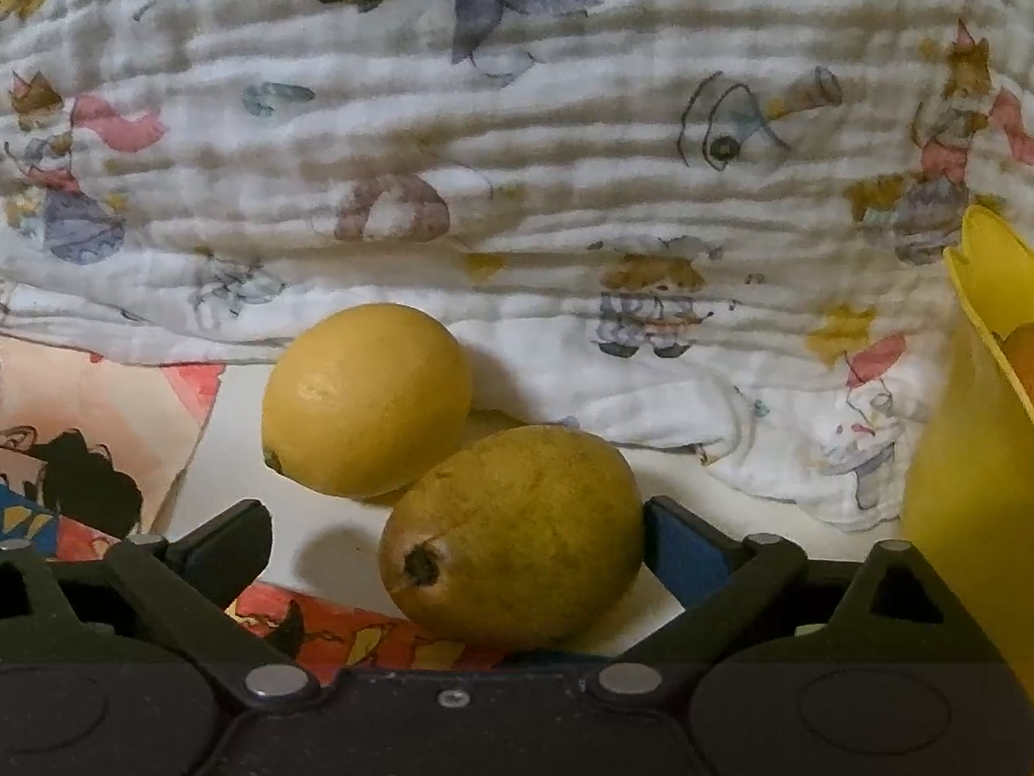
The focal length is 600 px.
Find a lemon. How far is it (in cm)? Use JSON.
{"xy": [369, 396], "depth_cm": 15.4}
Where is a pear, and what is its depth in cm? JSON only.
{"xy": [517, 542], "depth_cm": 11.3}
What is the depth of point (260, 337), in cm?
21.2
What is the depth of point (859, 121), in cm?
13.2
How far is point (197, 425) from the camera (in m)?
0.200
